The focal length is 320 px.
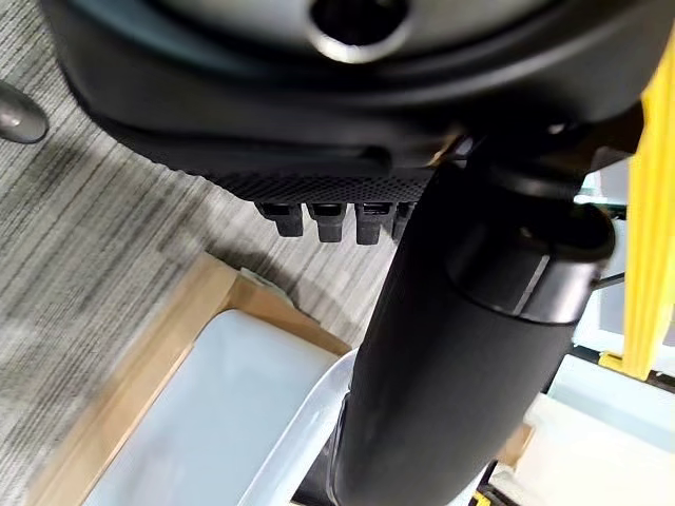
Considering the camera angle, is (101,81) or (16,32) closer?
(101,81)

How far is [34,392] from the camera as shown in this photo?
474 millimetres

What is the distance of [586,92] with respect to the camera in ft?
0.150

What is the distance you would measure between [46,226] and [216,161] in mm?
555

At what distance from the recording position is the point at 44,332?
1.538 feet

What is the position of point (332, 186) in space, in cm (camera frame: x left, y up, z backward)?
(0.6, 2.3, -9.2)

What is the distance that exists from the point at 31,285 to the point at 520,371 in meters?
0.622

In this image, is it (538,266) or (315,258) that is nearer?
(538,266)

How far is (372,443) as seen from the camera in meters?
0.078

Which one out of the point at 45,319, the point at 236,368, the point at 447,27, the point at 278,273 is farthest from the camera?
the point at 278,273

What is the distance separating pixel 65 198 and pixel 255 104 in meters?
0.566

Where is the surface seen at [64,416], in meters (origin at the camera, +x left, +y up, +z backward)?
(0.455, -0.237, -0.504)

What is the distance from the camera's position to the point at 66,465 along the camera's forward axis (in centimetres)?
48.5

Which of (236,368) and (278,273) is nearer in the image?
(236,368)

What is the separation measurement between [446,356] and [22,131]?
588 mm

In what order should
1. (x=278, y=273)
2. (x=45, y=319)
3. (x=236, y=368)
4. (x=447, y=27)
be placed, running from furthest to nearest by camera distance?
1. (x=278, y=273)
2. (x=45, y=319)
3. (x=236, y=368)
4. (x=447, y=27)

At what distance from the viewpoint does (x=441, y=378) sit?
2.56 inches

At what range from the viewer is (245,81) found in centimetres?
4.5

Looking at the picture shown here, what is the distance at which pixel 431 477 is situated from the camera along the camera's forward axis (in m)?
0.078

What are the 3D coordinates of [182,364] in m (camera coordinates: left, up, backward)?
(0.236, -0.135, -0.447)

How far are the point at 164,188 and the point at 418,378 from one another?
569 mm

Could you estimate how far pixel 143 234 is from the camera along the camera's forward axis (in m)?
0.514

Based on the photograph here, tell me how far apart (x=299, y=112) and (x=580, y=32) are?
3.8cm
